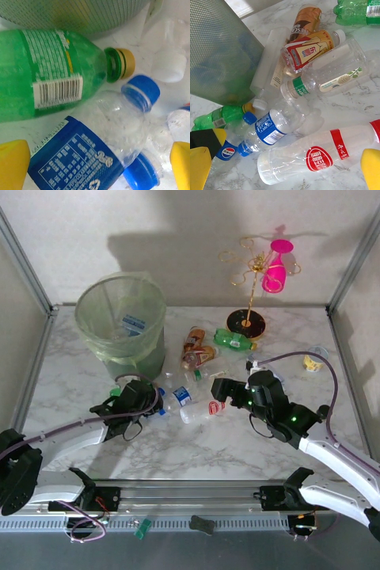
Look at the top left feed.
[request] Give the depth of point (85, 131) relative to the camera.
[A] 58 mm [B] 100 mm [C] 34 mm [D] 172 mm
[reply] [B] 100 mm
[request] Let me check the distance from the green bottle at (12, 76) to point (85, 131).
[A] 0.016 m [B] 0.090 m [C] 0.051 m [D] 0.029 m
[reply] [C] 0.051 m
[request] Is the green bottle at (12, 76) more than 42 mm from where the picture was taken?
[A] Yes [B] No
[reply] [A] Yes
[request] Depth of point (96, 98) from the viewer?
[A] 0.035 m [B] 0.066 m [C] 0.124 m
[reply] [C] 0.124 m
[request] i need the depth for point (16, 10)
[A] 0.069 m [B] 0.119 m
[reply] [B] 0.119 m
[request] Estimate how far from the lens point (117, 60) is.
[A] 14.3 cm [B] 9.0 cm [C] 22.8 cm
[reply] [A] 14.3 cm
